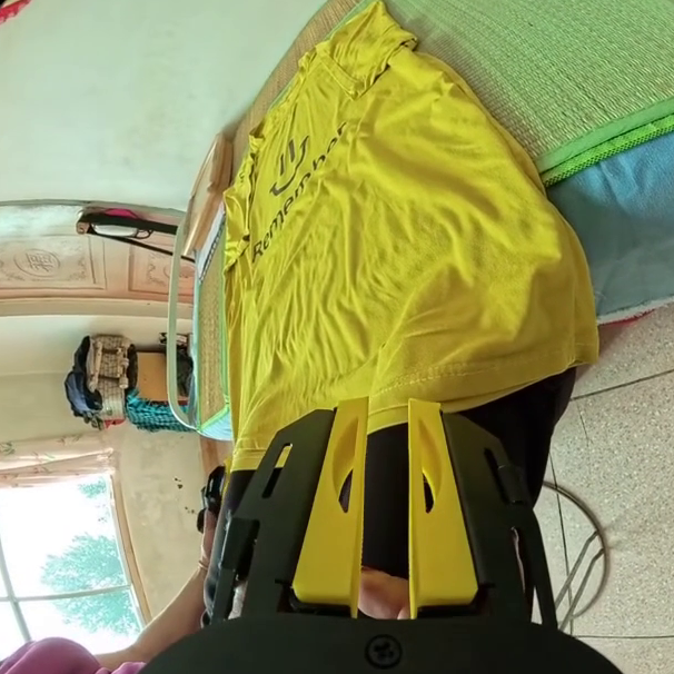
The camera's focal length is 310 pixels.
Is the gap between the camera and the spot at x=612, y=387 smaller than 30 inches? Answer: yes
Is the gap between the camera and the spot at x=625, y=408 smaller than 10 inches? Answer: no
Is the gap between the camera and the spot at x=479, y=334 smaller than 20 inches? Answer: yes
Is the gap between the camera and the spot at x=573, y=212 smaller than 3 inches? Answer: no
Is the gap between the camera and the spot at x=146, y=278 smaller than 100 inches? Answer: yes
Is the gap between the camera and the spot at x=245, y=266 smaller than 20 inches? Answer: no
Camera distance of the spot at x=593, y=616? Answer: 13.3 inches
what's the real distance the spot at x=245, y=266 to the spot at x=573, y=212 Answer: 22.9 inches
